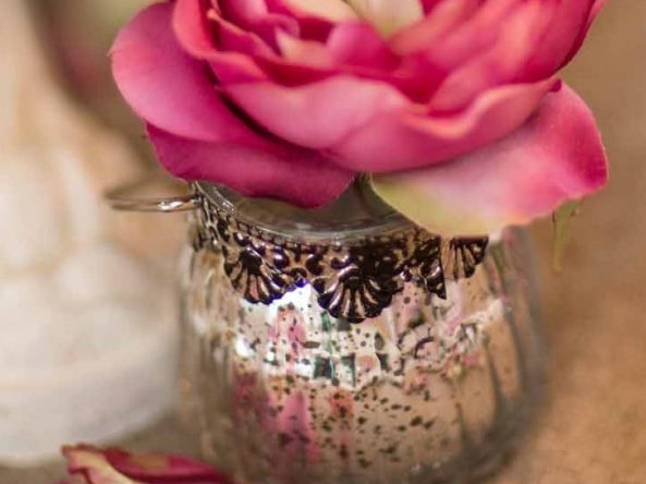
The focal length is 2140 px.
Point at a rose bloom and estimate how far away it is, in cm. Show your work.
Pixel: (376, 7)
Edges: (148, 7), (595, 11)
Apparent size = √((595 − 148)² + (11 − 7)²) = 447 px
Physical size ≈ 7.3 cm
Depth = focal length × physical size / apparent size = 2140 × 7.3 / 447 = 34.9 cm
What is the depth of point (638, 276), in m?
0.47
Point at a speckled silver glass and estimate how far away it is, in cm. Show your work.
Pixel: (355, 352)
Edges: (184, 302), (533, 402)
Apparent size = √((533 − 184)² + (402 − 302)²) = 363 px
Physical size ≈ 6.7 cm
Depth = focal length × physical size / apparent size = 2140 × 6.7 / 363 = 39.5 cm
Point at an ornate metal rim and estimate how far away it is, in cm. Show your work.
Pixel: (332, 258)
Edges: (192, 245), (473, 273)
Apparent size = √((473 − 192)² + (273 − 245)²) = 282 px
Physical size ≈ 5.0 cm
Depth = focal length × physical size / apparent size = 2140 × 5.0 / 282 = 37.9 cm
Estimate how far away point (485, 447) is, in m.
0.42
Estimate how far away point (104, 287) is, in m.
0.44
